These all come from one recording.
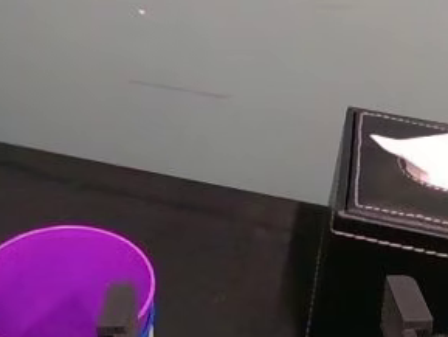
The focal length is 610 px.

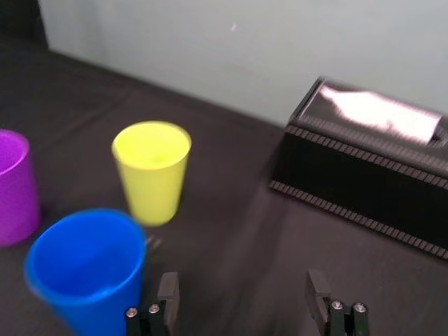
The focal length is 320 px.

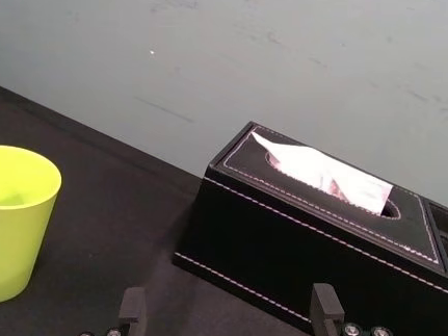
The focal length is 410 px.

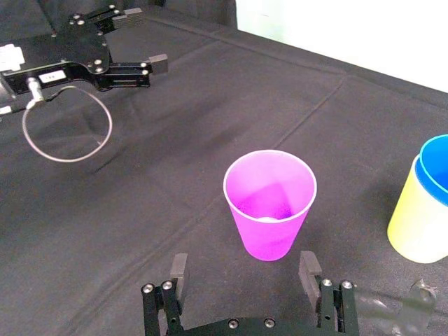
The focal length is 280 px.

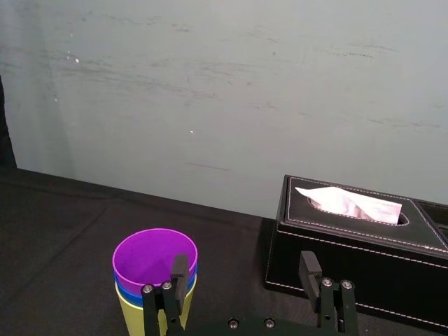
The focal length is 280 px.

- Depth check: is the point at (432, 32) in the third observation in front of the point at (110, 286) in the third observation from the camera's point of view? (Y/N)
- N
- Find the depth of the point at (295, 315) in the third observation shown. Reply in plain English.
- It's 31.5 cm away.
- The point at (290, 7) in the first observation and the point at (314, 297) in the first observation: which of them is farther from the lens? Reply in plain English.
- The point at (290, 7) in the first observation is more distant.
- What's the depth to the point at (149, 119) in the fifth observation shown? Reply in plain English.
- About 72.4 cm.
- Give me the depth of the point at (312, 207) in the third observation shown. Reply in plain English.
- Around 28.9 cm.
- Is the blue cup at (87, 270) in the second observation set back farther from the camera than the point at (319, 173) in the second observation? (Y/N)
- N
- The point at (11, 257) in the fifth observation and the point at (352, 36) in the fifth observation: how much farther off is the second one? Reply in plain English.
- The point at (352, 36) in the fifth observation is farther by 21.6 cm.
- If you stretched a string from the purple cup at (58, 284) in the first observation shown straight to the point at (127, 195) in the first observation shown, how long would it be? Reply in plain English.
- My estimate is 20.2 cm.
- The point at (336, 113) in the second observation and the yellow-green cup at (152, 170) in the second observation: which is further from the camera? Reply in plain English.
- The point at (336, 113) in the second observation lies farther out.
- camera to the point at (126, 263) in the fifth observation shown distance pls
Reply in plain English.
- Looks like 22.7 cm.
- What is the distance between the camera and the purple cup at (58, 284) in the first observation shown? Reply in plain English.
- Around 25.1 cm.
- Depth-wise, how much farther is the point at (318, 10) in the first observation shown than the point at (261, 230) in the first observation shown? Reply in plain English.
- Around 21.8 cm, I think.
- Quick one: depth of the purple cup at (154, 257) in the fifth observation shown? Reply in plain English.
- 24.8 cm or so.
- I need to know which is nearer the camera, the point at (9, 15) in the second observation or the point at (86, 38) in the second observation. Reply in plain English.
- The closer one is the point at (9, 15) in the second observation.
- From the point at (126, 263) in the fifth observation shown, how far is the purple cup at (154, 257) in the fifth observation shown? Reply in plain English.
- About 2.8 cm, straight-line.
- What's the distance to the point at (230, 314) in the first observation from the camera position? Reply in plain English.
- Approximately 36.4 cm.
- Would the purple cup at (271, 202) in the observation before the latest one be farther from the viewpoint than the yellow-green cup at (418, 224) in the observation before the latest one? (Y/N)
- Y
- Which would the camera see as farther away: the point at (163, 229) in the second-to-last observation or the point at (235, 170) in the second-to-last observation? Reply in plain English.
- The point at (163, 229) in the second-to-last observation, it's more distant.
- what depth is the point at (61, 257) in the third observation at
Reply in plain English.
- About 29.7 cm from the camera.
